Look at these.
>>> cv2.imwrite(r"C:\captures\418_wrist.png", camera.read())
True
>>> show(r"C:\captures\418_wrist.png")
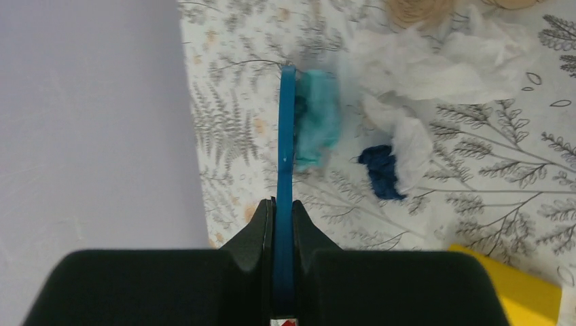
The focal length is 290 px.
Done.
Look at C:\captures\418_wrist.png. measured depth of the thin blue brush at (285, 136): 129 millimetres.
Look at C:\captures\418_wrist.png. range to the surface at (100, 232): 379 millimetres.
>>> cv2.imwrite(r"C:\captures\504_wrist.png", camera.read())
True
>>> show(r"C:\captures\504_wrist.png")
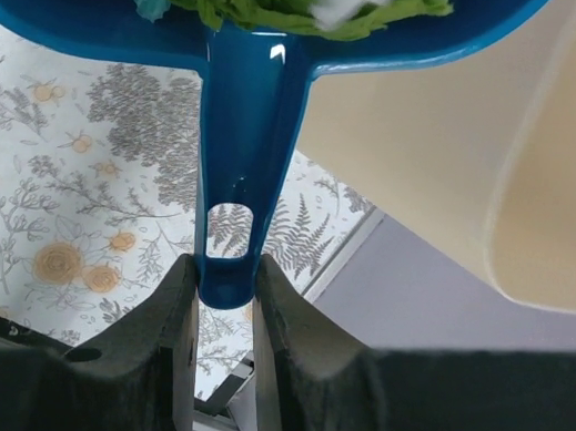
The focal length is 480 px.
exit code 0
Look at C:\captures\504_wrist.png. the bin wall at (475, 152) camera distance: 184 millimetres.
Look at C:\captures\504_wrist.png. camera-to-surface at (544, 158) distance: 362 millimetres.
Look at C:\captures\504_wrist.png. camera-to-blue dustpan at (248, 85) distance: 97 millimetres.
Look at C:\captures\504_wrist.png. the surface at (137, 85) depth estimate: 356 millimetres.
